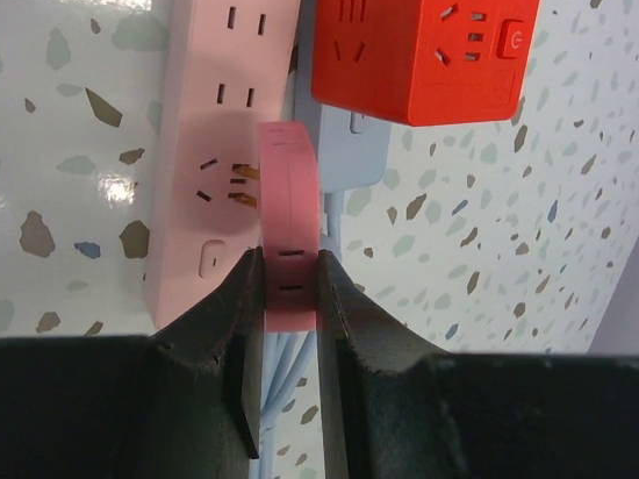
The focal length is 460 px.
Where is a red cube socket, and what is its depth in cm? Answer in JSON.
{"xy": [423, 30], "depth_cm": 14.0}
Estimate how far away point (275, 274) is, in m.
0.132
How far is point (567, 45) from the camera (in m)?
0.325
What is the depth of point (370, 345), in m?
0.074
